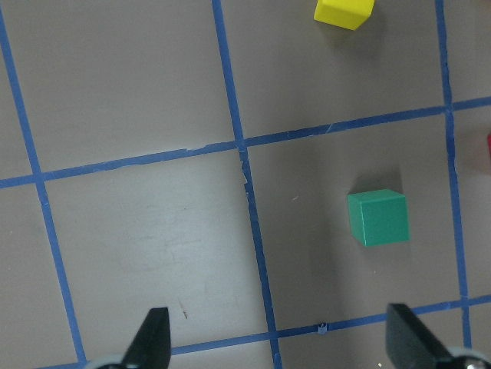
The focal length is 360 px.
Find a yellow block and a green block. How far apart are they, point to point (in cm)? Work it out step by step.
Yellow block: at (348, 14), depth ≈ 35.2 cm
Green block: at (379, 221), depth ≈ 36.8 cm
Offset in the image plane ≈ 20.9 cm
Depth offset = 36.8 − 35.2 = 1.6 cm
Distance = √(offset in the image plane² + depth offset²) = √(20.9² + 1.6²) = 21.0 cm
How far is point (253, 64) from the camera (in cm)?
39.5
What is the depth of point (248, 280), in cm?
42.9
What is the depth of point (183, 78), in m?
0.396
